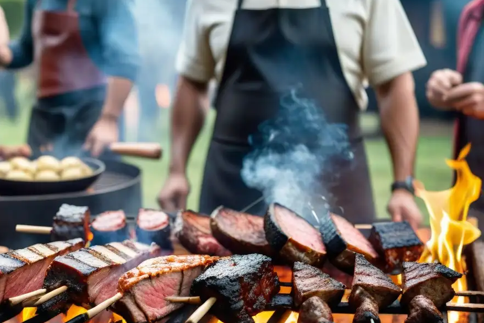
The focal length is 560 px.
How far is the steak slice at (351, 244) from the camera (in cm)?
248.2
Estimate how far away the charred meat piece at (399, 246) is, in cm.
253.1
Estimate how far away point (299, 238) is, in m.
2.414
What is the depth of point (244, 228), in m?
2.594
